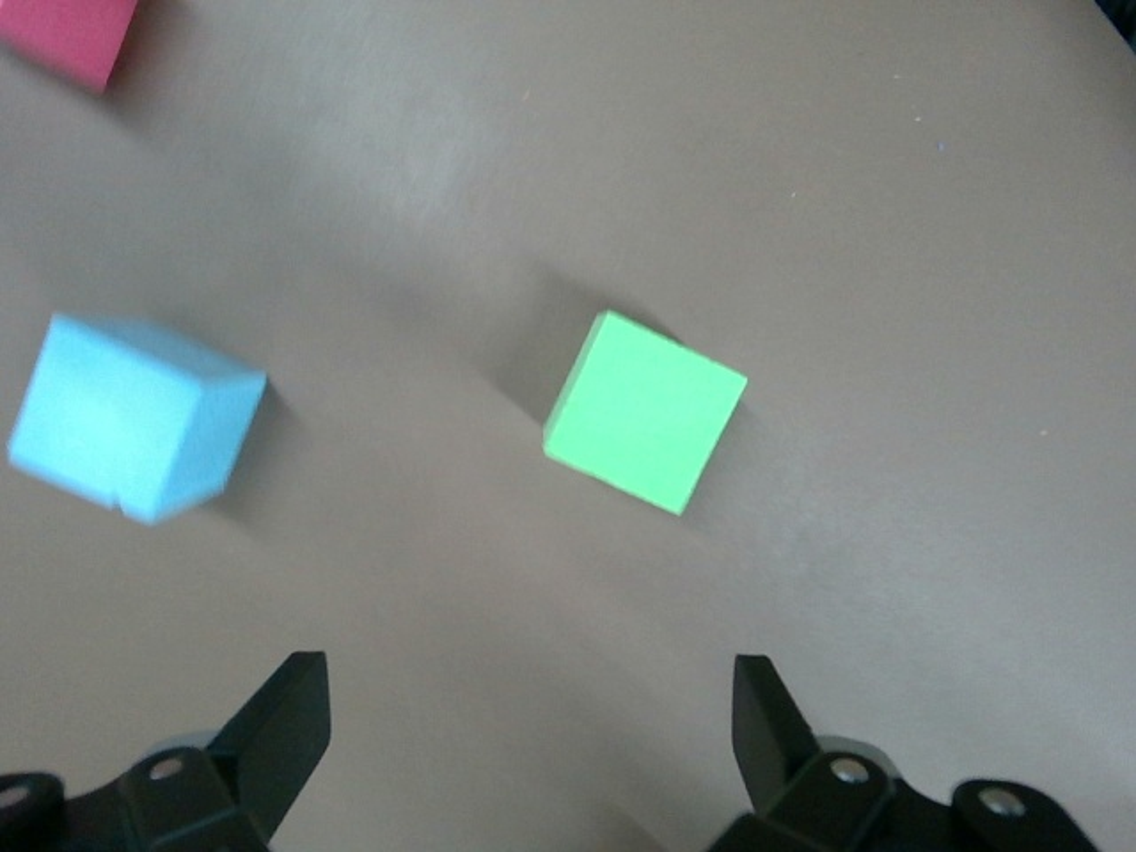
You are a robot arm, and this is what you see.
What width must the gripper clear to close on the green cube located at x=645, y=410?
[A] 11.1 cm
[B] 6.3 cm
B
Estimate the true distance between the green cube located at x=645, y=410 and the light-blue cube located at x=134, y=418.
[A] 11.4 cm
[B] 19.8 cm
B
